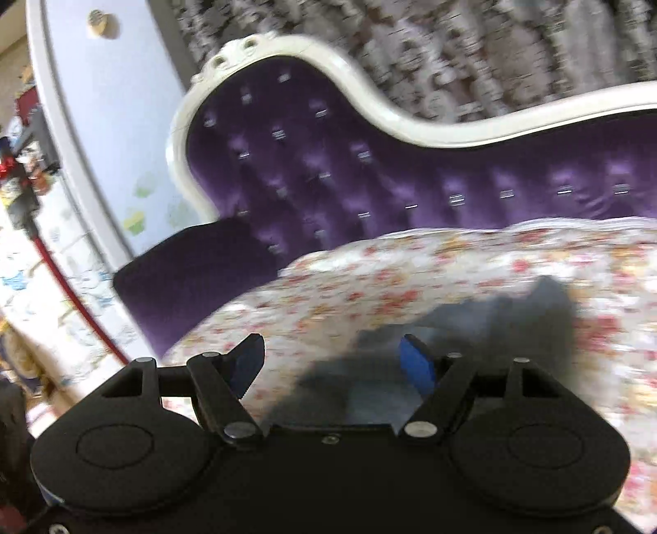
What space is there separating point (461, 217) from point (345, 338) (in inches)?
11.40

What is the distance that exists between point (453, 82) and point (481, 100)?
5.6cm

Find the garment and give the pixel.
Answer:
[493, 321]

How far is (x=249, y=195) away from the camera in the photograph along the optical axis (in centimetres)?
62.2

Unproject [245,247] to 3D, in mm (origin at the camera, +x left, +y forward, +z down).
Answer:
(184, 630, -48)

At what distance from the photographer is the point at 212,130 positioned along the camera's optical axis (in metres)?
0.585

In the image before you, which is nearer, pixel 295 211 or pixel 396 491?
pixel 396 491

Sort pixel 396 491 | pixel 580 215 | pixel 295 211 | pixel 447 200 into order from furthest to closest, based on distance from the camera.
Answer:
1. pixel 295 211
2. pixel 447 200
3. pixel 580 215
4. pixel 396 491

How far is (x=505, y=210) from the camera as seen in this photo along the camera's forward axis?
41.4 cm

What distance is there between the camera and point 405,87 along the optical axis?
1.485 feet

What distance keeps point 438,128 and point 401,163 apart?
93 millimetres

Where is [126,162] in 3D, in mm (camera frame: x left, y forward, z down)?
(534, 624, -277)

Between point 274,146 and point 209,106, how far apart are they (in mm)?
197

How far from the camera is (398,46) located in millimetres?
398

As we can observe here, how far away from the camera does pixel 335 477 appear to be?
0.147ft

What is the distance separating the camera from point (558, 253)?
0.292 m

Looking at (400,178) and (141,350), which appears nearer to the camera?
(400,178)

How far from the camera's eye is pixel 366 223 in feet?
1.915
